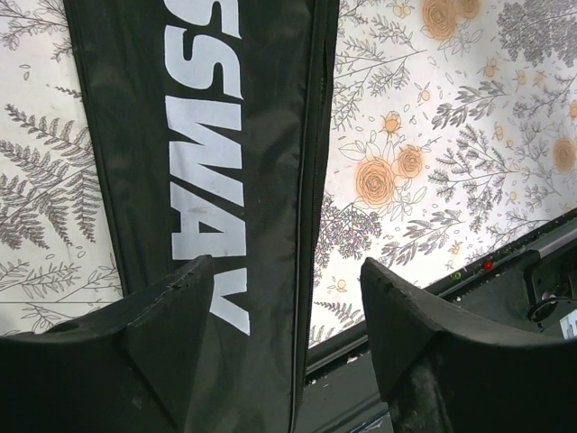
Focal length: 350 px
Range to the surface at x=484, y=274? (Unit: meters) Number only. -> 0.359
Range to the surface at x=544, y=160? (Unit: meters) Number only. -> 0.383
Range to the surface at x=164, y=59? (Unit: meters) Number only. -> 0.226
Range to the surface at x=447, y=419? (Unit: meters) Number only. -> 0.071
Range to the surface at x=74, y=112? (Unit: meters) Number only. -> 0.217
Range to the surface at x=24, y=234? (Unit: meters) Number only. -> 0.209
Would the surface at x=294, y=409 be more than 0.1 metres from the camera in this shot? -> yes
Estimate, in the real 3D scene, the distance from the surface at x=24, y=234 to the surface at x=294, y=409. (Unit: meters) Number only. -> 0.205
